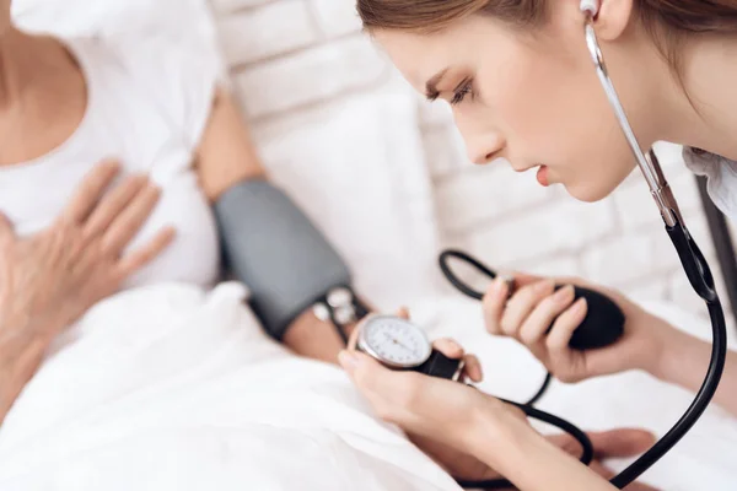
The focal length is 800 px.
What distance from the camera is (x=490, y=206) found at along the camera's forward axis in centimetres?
131

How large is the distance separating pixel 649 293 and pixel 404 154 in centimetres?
53

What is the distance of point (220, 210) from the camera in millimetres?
1095

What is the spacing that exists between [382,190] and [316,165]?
0.11 metres

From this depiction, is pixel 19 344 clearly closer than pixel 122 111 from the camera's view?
Yes

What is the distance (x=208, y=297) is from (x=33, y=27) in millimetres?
484

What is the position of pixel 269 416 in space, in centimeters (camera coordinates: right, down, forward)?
(-9, 15, 70)

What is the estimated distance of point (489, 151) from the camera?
0.66 meters

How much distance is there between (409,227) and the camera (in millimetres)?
1224

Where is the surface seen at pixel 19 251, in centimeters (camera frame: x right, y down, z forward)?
(-43, 1, 99)

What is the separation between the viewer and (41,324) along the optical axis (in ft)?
3.06

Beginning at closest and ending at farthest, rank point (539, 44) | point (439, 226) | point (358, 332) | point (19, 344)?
point (539, 44) → point (358, 332) → point (19, 344) → point (439, 226)

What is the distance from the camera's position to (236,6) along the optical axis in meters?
1.20

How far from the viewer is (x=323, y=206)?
1192 millimetres

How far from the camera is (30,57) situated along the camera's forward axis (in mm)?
1062

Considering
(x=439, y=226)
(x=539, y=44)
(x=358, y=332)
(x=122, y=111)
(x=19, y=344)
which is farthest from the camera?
(x=439, y=226)

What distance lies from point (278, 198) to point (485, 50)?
531 millimetres

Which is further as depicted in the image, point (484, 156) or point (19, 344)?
point (19, 344)

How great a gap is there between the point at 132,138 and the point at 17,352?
33 cm

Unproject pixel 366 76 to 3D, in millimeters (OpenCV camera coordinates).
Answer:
(-3, -266, 1256)

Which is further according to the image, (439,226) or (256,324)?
(439,226)

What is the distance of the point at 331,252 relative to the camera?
1.04 m

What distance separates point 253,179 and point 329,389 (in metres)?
0.44
